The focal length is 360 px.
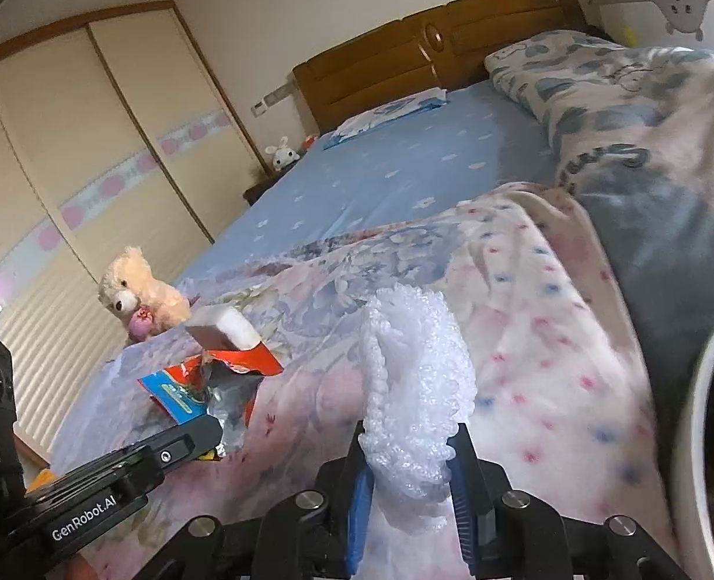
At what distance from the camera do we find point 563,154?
1.350 ft

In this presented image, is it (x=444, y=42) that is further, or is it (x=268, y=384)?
(x=444, y=42)

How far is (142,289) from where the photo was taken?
1.930 feet

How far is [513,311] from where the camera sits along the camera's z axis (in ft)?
0.652

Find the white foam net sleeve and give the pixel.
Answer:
[417, 382]

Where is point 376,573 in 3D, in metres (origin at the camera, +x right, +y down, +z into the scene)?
(0.004, 0.117, 0.116)

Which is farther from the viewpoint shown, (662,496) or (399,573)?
(399,573)

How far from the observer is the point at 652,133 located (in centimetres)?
24.0

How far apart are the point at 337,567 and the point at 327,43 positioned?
97.63 inches

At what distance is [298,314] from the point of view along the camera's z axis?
0.331 metres

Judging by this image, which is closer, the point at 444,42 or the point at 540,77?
the point at 540,77

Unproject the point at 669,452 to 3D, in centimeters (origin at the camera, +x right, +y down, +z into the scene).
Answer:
(13.0, 6.4, 9.6)

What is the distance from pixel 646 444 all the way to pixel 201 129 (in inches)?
101.69

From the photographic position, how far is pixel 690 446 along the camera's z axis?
7.5 centimetres

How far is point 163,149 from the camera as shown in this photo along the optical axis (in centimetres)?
180.0

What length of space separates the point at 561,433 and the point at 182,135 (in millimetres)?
2420

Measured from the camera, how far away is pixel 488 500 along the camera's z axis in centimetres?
6.8

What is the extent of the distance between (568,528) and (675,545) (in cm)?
7.2
